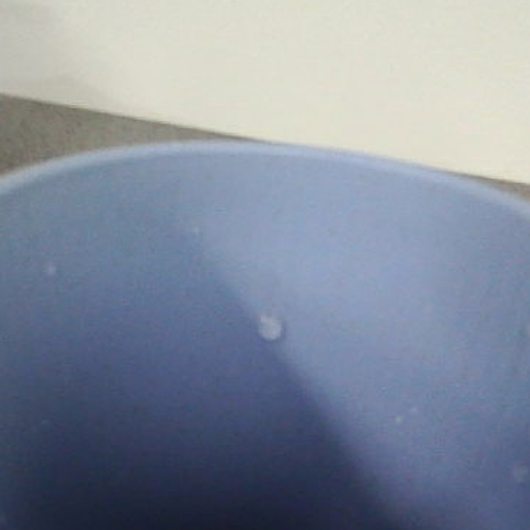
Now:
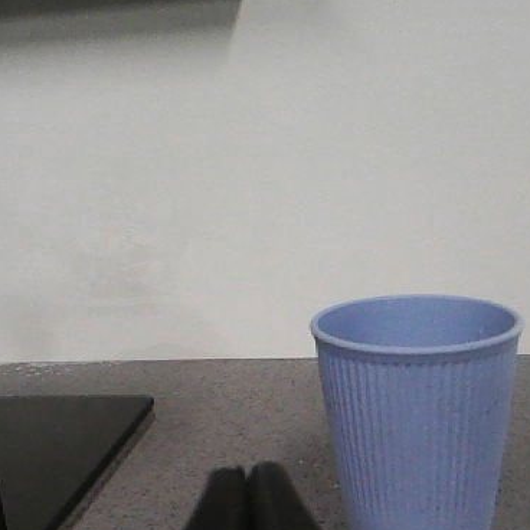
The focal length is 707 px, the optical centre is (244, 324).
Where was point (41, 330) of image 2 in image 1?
out of view
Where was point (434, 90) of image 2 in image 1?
out of view
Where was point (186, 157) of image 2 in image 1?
out of view
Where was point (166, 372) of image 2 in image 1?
[54, 130]
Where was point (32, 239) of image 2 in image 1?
out of view
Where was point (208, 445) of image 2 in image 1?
hidden
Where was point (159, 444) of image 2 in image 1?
out of view
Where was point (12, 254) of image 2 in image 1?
out of view
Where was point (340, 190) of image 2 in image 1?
out of view
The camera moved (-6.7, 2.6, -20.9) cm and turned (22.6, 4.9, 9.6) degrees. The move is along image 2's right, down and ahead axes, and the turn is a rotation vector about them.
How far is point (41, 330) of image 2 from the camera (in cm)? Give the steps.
Same point in image 1: out of view, so can't triangulate
Estimated depth ≈ 60.6 cm
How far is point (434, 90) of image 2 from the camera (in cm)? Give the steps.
Same point in image 1: out of view, so can't triangulate
Estimated depth ≈ 50.7 cm
